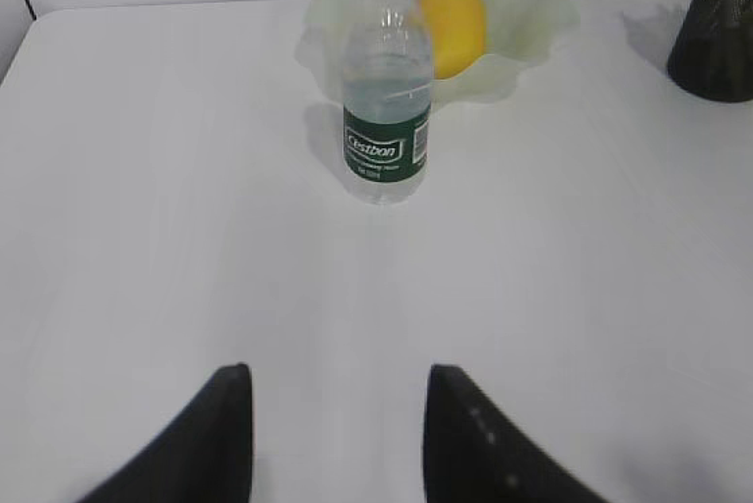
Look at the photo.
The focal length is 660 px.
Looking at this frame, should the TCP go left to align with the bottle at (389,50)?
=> No
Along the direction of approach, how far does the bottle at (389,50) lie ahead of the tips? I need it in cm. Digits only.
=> 30.5
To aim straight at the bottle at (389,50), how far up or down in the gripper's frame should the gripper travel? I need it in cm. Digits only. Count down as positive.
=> -3.4
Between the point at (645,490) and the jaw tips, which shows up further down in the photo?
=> The point at (645,490)
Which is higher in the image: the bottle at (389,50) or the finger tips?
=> The bottle at (389,50)
